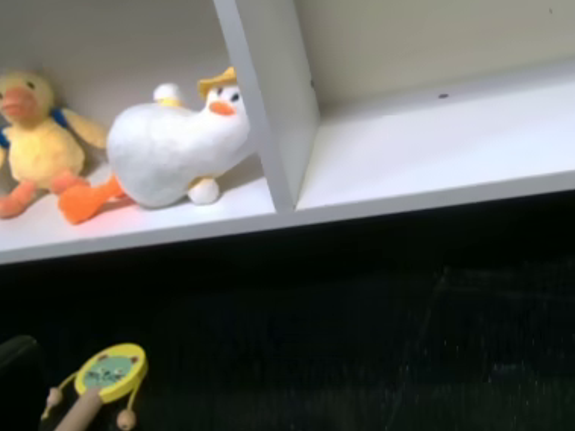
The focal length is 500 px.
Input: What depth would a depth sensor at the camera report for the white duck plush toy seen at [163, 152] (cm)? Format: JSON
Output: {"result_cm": 35}
